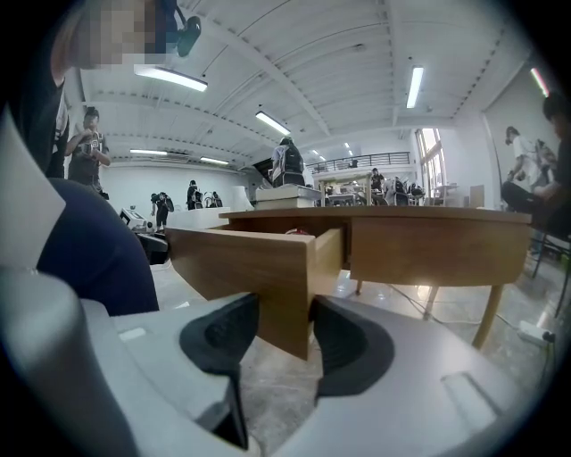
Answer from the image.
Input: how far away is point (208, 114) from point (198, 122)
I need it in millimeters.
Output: The vector from point (198, 122) to point (208, 114) has a length of 466 mm.
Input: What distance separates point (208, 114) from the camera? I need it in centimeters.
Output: The depth of point (208, 114) is 241.4 cm.
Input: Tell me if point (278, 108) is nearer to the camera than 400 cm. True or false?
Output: true
